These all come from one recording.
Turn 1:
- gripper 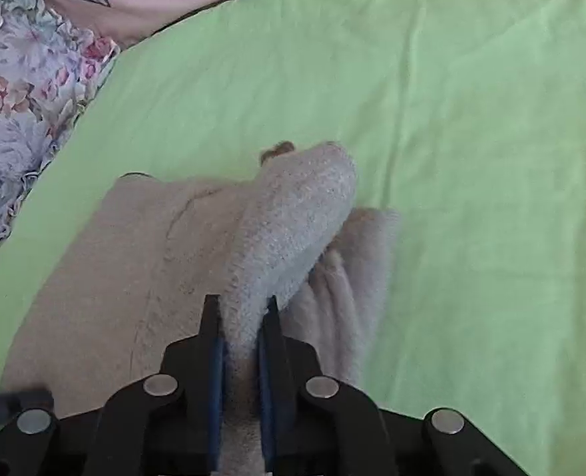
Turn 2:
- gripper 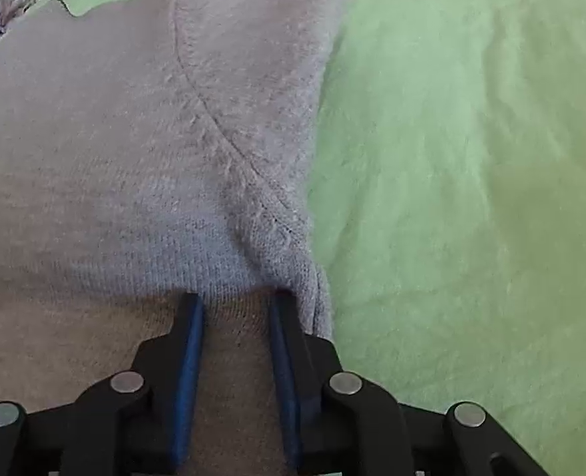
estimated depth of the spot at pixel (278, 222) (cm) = 11.7
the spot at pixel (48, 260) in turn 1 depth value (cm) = 38.8
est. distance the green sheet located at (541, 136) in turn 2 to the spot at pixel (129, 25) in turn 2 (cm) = 21.0
